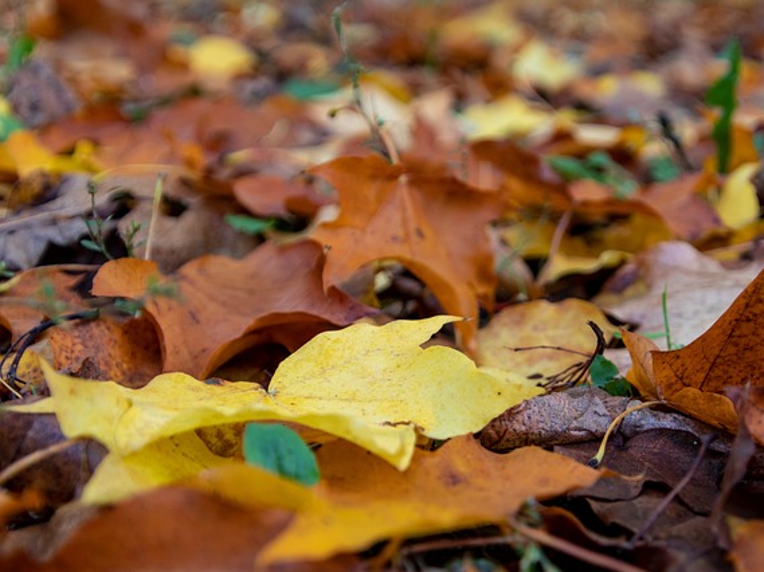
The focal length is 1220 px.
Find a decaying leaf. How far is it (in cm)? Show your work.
Position in the image: (305, 394)
Opposite edges: (19, 410), (535, 386)
Span in the image = sqrt((535 - 19)^2 + (410 - 386)^2) = 517 px
Real span: about 13.0 cm
Distance from the camera = focal length * real span / span in the image = 1220 * 13.0 / 517 = 30.7 cm
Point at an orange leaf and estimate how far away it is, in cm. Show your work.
Position in the image: (419, 494)
Opposite edges: (263, 551), (596, 470)
Span in the image = sqrt((596 - 263)^2 + (551 - 470)^2) = 343 px
Real span: about 7.9 cm
Distance from the camera = focal length * real span / span in the image = 1220 * 7.9 / 343 = 28.1 cm
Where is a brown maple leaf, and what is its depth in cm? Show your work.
Position in the image: (412, 230)
Opposite edges: (312, 172), (494, 274)
Span in the image = sqrt((494 - 312)^2 + (274 - 172)^2) = 209 px
Real span: about 6.6 cm
Distance from the camera = focal length * real span / span in the image = 1220 * 6.6 / 209 = 38.5 cm
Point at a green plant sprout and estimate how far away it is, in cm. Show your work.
Position in the image: (725, 104)
Opposite edges: (720, 172), (731, 40)
Span in the image = sqrt((731 - 720)^2 + (172 - 40)^2) = 132 px
Real span: about 5.6 cm
Distance from the camera = focal length * real span / span in the image = 1220 * 5.6 / 132 = 51.8 cm
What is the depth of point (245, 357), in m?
0.364
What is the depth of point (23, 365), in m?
0.341
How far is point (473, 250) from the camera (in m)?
0.399
